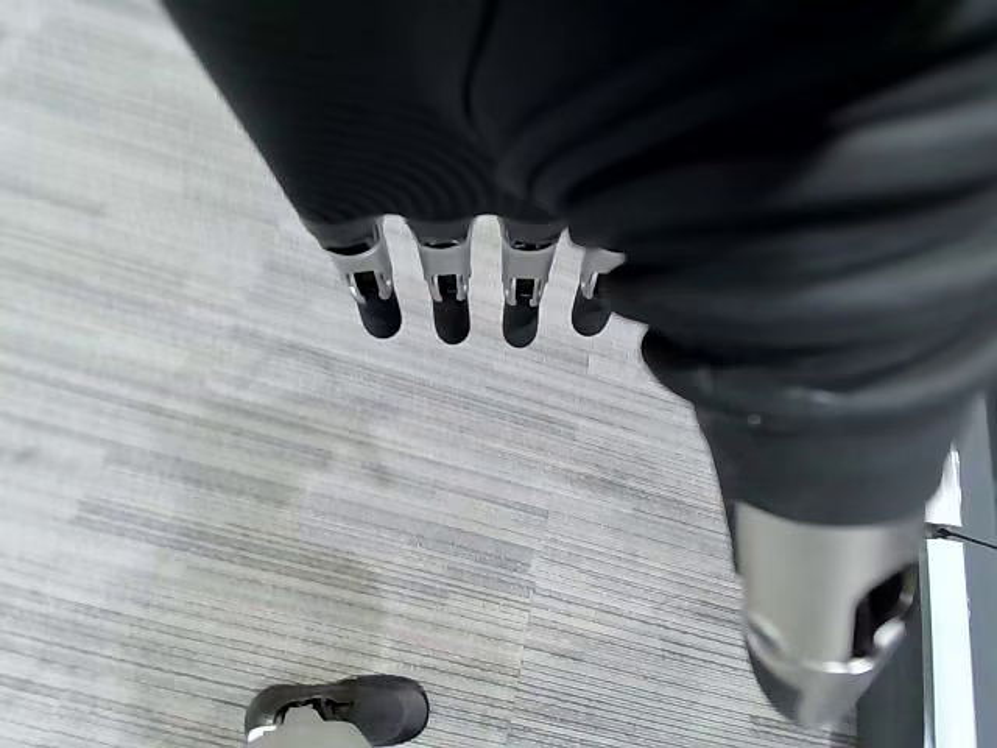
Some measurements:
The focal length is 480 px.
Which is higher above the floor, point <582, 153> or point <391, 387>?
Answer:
Point <582, 153>
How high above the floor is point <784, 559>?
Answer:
Approximately 22.9 inches
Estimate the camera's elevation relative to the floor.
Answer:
Approximately 25.8 inches
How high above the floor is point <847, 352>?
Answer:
Approximately 24.1 inches
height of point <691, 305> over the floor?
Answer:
Approximately 23.8 inches
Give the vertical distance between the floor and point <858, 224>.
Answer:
Approximately 24.5 inches
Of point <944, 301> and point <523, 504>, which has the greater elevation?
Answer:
Point <944, 301>
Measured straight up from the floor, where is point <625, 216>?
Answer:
Approximately 23.9 inches
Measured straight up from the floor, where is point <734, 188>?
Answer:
Approximately 24.3 inches
